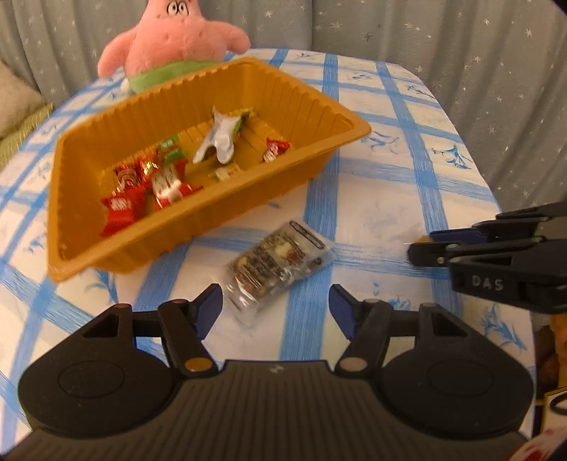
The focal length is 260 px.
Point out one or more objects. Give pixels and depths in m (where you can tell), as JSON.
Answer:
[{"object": "silver-green packet", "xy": [219, 138], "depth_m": 0.257}, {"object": "pink starfish plush", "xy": [178, 39], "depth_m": 0.284}, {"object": "orange tray", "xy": [312, 160]}, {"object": "clear snack pack", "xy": [279, 263]}]

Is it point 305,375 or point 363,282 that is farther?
point 363,282

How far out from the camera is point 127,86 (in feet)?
1.29

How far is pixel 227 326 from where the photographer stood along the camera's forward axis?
0.17 meters

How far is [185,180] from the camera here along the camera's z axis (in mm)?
252

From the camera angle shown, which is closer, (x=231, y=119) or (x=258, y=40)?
(x=231, y=119)

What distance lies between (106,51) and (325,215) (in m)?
0.40

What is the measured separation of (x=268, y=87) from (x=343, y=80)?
215mm

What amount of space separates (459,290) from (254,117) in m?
0.30

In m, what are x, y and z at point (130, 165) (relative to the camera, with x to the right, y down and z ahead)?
(-0.161, -0.065, 0.255)

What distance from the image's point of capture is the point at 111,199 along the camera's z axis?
0.20m

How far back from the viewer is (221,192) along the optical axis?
162 millimetres

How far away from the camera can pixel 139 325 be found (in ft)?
0.26

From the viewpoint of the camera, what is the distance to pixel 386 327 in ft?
0.25

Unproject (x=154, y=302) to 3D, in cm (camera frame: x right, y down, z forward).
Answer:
(-9.3, 6.0, 18.1)

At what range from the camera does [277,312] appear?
18.0cm

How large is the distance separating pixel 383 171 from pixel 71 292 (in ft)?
1.10

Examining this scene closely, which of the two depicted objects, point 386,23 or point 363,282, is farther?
point 386,23
